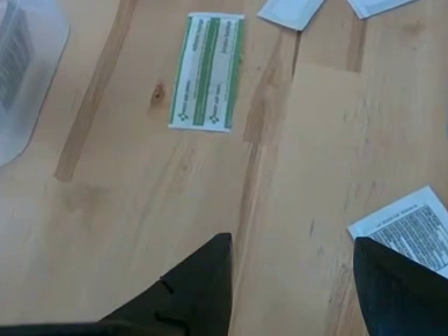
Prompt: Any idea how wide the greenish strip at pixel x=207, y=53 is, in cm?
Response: Approximately 4.2 centimeters.

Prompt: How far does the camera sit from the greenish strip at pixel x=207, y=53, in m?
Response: Approximately 0.252 meters.

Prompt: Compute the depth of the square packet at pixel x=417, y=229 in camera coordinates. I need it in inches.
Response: Approximately 8.4 inches.

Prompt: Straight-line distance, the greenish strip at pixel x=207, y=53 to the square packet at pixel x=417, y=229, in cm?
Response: Approximately 17.4 centimeters.

